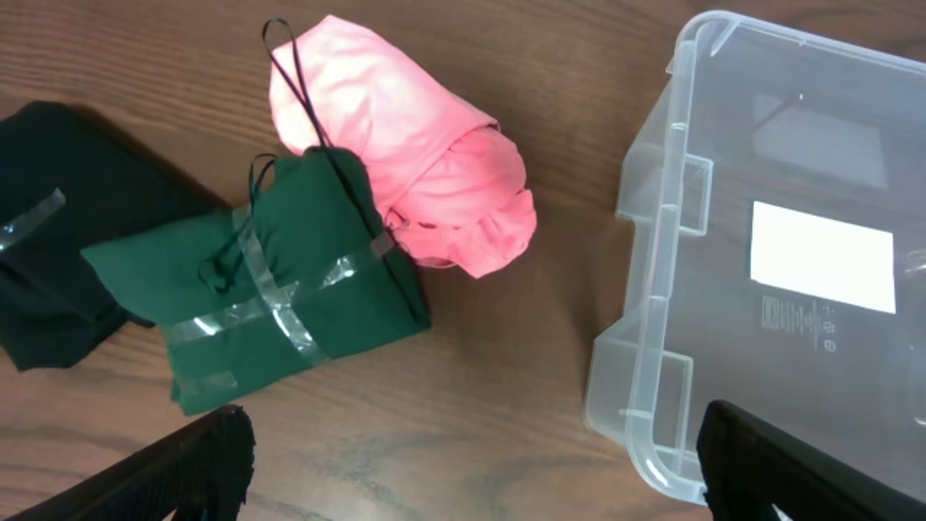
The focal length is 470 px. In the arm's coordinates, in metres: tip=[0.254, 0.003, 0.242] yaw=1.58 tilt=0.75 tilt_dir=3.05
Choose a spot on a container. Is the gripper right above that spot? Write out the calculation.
Container: at (783, 130)
Going straight down, the gripper lands at: (431, 409)
Gap right in the picture ≈ 0.259 m
Gap up in the picture ≈ 0.203 m
Picture right, in the arm's axes = (cos(yaw), sin(yaw)) = (cos(1.58), sin(1.58)) = (-0.009, 1.000)
Picture up, in the arm's axes = (-sin(yaw), cos(yaw)) = (-1.000, -0.009)
Move = gap right × picture right + gap up × picture up = 0.259 × (-0.009, 1.000) + 0.203 × (-1.000, -0.009) = (-0.205, 0.257) m
Target = tip + move = (0.254, 0.003) + (-0.205, 0.257) = (0.049, 0.260) m
Distance to move = √((-0.205)² + 0.257²) = 0.329 m
Lined up (within 0.02 m)? 0.329 ≥ 0.02, so no
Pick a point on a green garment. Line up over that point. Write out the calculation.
Green garment: at (362, 313)
Going straight down, the gripper lands at: (431, 409)
Gap right in the picture ≈ -0.047 m
Gap up in the picture ≈ 0.060 m
Picture right, in the arm's axes = (cos(yaw), sin(yaw)) = (cos(1.58), sin(1.58)) = (-0.009, 1.000)
Picture up, in the arm's axes = (-sin(yaw), cos(yaw)) = (-1.000, -0.009)
Move = gap right × picture right + gap up × picture up = -0.047 × (-0.009, 1.000) + 0.060 × (-1.000, -0.009) = (-0.060, -0.048) m
Target = tip + move = (0.254, 0.003) + (-0.060, -0.048) = (0.194, -0.045) m
Distance to move = √((-0.060)² + (-0.048)²) = 0.077 m
Already lined up (within 0.02 m)? 0.077 ≥ 0.02, so no
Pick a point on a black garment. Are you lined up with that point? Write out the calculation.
Black garment: at (62, 154)
Going straight down, the gripper lands at: (431, 409)
Gap right in the picture ≈ -0.267 m
Gap up in the picture ≈ 0.171 m
Picture right, in the arm's axes = (cos(yaw), sin(yaw)) = (cos(1.58), sin(1.58)) = (-0.009, 1.000)
Picture up, in the arm's axes = (-sin(yaw), cos(yaw)) = (-1.000, -0.009)
Move = gap right × picture right + gap up × picture up = -0.267 × (-0.009, 1.000) + 0.171 × (-1.000, -0.009) = (-0.169, -0.269) m
Target = tip + move = (0.254, 0.003) + (-0.169, -0.269) = (0.085, -0.266) m
Distance to move = √((-0.169)² + (-0.269)²) = 0.318 m
Lined up (within 0.02 m)? 0.318 ≥ 0.02, so no
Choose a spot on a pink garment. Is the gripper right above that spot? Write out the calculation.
Pink garment: at (444, 165)
Going straight down, the gripper lands at: (431, 409)
Gap right in the picture ≈ 0.004 m
Gap up in the picture ≈ 0.163 m
Picture right, in the arm's axes = (cos(yaw), sin(yaw)) = (cos(1.58), sin(1.58)) = (-0.009, 1.000)
Picture up, in the arm's axes = (-sin(yaw), cos(yaw)) = (-1.000, -0.009)
Move = gap right × picture right + gap up × picture up = 0.004 × (-0.009, 1.000) + 0.163 × (-1.000, -0.009) = (-0.163, 0.003) m
Target = tip + move = (0.254, 0.003) + (-0.163, 0.003) = (0.091, 0.006) m
Distance to move = √((-0.163)² + 0.003²) = 0.163 m
Lined up (within 0.02 m)? 0.163 ≥ 0.02, so no
